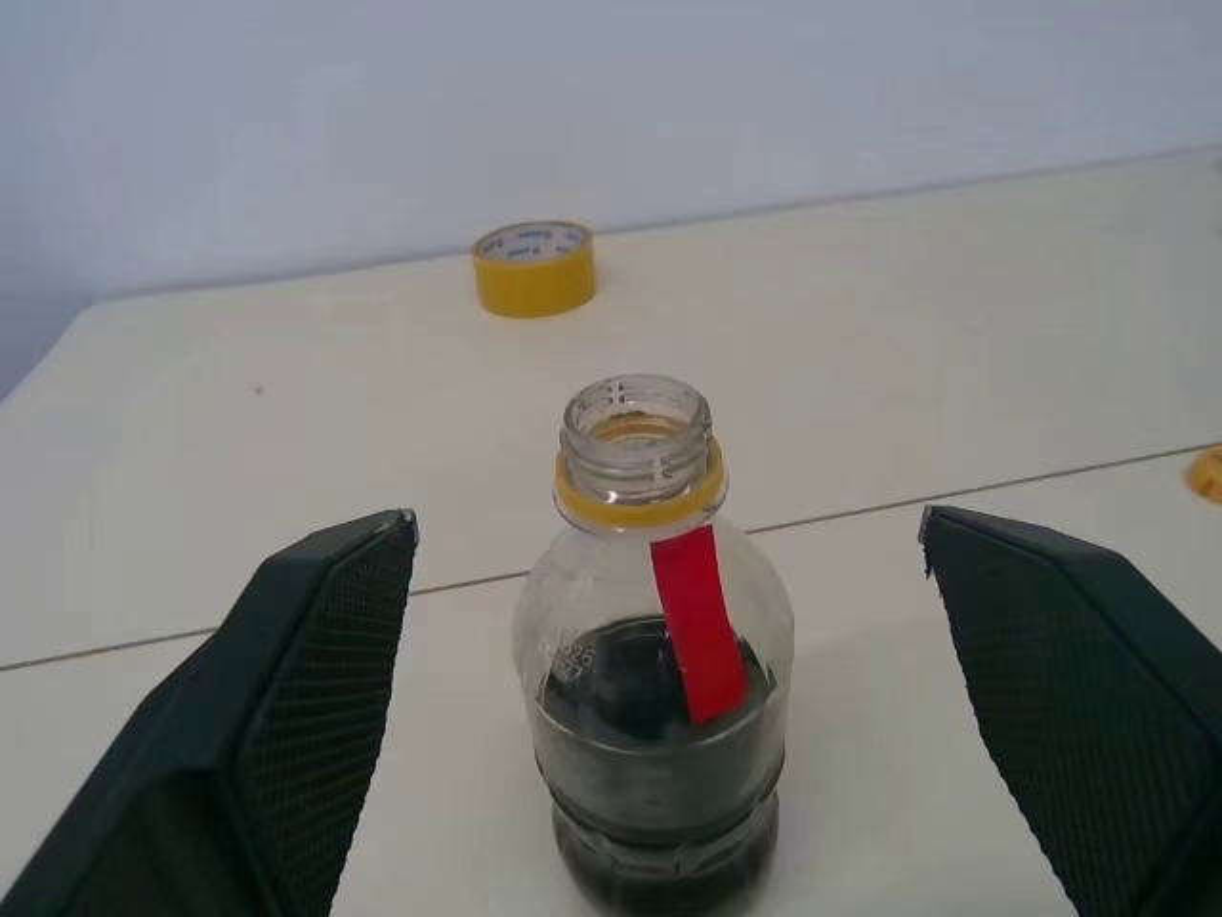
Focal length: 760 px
I'd like the distance from the camera to the red strip at (684, 572). Answer in cm. A rough figure will do.

Depth: 15 cm.

To pick up the yellow cap at (531, 266), how wide is it across? Answer in cm. A rough figure will do.

8 cm, roughly.

ok so the bottle at (638, 472) and the yellow cap at (531, 266), which one is further away from the camera in this shot

The yellow cap is more distant.

